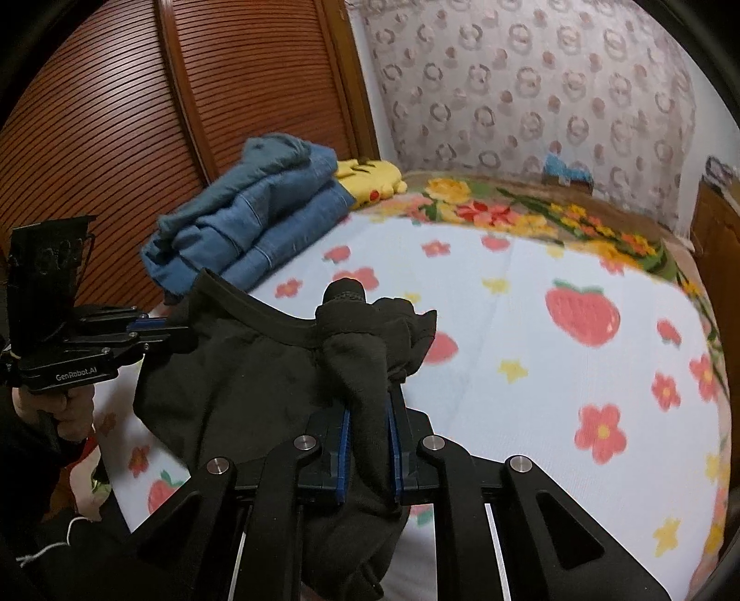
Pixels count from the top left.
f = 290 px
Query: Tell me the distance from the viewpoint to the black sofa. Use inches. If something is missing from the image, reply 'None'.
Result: None
